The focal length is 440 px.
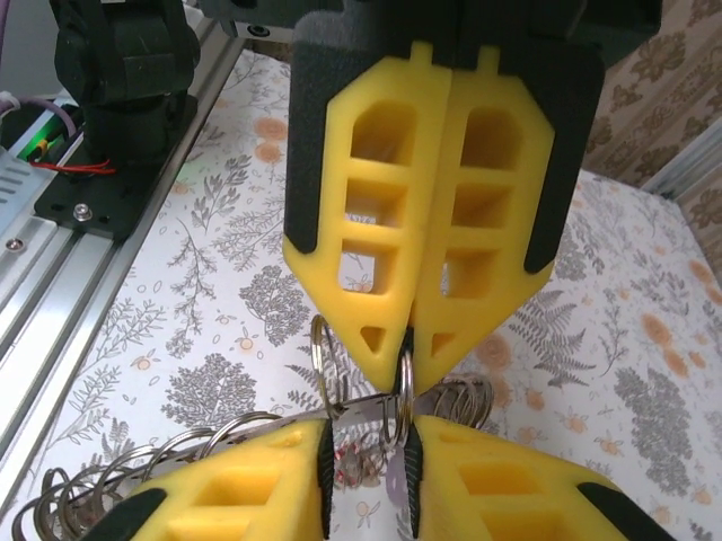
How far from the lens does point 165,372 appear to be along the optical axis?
1.007ft

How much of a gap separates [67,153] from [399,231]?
16.55 inches

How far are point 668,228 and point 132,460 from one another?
0.73m

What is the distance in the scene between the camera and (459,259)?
93 mm

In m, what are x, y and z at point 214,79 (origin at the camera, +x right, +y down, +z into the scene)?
(-0.173, -0.220, 0.505)

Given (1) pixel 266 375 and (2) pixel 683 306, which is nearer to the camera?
(1) pixel 266 375

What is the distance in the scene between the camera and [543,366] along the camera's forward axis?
0.42m

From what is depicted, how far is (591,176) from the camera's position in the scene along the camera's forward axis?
66.6 centimetres

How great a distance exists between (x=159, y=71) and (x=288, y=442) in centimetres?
32.1

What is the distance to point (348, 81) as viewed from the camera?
0.07 m

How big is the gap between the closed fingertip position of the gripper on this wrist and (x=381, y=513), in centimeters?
24.5

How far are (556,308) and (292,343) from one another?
0.29 m

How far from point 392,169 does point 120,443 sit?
11.18 inches

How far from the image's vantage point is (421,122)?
7.3 cm

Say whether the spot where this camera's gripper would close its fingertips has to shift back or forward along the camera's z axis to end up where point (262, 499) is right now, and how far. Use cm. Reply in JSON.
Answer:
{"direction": "back", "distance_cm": 2.1}

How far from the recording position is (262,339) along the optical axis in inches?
13.58

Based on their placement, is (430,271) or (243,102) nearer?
(430,271)

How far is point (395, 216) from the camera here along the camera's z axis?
8.1 centimetres

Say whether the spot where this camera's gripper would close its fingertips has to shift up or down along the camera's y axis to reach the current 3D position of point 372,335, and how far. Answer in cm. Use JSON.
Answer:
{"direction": "up", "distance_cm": 2.3}

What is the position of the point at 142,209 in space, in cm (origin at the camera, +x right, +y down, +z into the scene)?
(-18.9, -5.2, 37.4)

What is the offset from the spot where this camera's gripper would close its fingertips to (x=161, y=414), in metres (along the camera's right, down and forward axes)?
(-0.136, 0.060, 0.198)

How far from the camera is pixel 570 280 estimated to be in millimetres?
508

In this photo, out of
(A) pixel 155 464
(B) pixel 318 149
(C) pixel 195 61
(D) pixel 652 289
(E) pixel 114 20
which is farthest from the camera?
(D) pixel 652 289

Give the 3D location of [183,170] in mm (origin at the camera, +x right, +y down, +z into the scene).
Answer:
(-171, -94, 416)

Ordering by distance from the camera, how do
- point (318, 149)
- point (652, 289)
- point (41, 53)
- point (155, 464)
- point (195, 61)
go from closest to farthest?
1. point (318, 149)
2. point (155, 464)
3. point (195, 61)
4. point (41, 53)
5. point (652, 289)
